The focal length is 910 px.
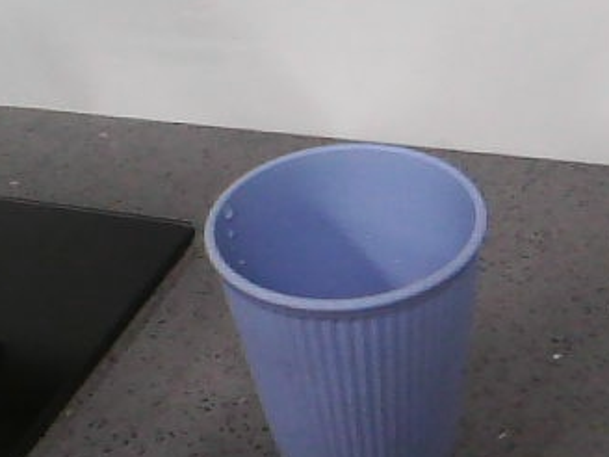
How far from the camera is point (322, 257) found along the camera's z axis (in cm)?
31.1

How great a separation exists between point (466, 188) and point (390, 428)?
0.07 metres

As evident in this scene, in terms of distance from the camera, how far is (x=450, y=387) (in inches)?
10.89

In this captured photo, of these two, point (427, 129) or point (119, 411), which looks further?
point (427, 129)

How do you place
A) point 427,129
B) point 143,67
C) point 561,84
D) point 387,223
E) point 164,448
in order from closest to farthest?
point 387,223 < point 164,448 < point 561,84 < point 427,129 < point 143,67

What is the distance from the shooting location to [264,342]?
255 mm

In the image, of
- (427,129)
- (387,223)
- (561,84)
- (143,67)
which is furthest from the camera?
(143,67)

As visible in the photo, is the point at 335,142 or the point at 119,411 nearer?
the point at 119,411

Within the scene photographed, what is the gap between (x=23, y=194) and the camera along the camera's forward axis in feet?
1.66

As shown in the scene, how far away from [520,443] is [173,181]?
0.25 metres

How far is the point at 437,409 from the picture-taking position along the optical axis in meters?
0.28

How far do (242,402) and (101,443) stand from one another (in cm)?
5.4

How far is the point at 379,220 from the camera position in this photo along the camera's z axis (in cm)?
30.5

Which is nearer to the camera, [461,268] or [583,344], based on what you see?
[461,268]

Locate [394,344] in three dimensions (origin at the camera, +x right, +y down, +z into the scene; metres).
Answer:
(0.024, 0.031, 0.244)

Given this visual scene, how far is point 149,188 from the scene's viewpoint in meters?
0.49

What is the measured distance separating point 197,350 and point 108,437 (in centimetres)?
5.3

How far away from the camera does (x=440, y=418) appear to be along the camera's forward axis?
0.923 ft

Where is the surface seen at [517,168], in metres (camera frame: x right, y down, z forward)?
(0.112, -0.032, 0.472)

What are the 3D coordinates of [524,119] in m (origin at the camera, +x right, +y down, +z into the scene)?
(0.118, -0.058, 0.480)

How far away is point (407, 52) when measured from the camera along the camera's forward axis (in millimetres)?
480

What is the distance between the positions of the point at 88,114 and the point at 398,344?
0.38 metres

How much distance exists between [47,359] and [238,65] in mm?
212
